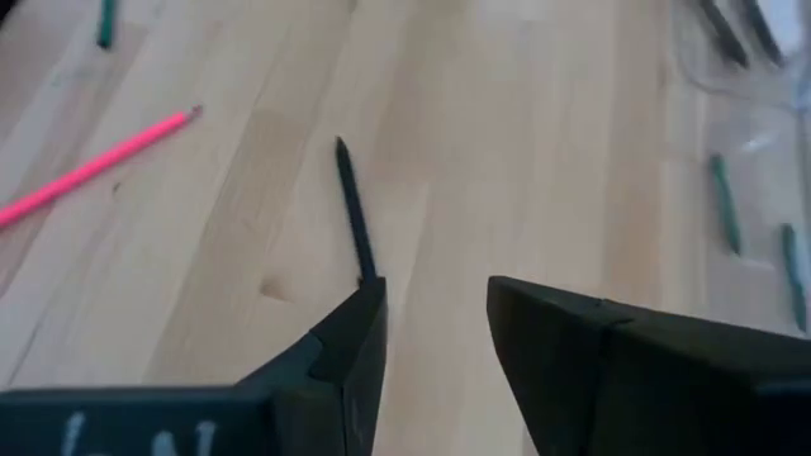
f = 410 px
Is the pink pencil @ (x=27, y=204) rightward of where the gripper currently is? (Y/N)
N
how far till the fingertips are even with the pink pencil @ (x=27, y=204)
14.9 cm
